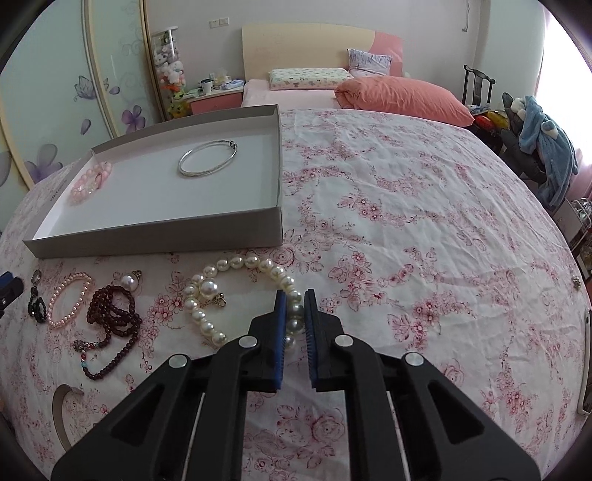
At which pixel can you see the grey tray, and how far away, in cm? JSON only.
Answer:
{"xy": [155, 233], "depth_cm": 13.1}

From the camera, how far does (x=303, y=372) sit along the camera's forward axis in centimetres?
10.4

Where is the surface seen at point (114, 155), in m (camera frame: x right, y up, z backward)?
(-0.288, 0.134, -0.260)

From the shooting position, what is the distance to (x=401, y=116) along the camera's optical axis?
1.121 ft

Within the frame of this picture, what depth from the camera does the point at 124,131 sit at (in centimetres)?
119.8

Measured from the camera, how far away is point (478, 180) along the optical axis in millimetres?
220

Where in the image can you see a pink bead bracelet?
[87,183]

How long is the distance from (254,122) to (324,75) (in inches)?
64.04

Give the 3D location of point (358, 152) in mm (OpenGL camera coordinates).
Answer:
(71, 99, -239)

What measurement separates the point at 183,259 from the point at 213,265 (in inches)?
0.99

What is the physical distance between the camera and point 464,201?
0.625 feet

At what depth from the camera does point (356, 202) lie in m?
0.183

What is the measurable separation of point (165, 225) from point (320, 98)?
1481 mm

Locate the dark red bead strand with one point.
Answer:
(111, 315)

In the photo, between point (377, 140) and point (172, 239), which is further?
point (377, 140)

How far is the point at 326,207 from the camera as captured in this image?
0.180 m

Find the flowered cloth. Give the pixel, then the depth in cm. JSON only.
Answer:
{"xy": [407, 207], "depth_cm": 18.0}

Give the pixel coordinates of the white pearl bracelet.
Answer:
(237, 292)

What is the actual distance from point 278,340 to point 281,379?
0.68 inches

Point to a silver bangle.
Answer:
[207, 159]

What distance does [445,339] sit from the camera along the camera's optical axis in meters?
0.108

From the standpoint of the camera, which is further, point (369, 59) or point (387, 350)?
point (369, 59)

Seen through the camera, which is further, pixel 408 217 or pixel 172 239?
pixel 408 217
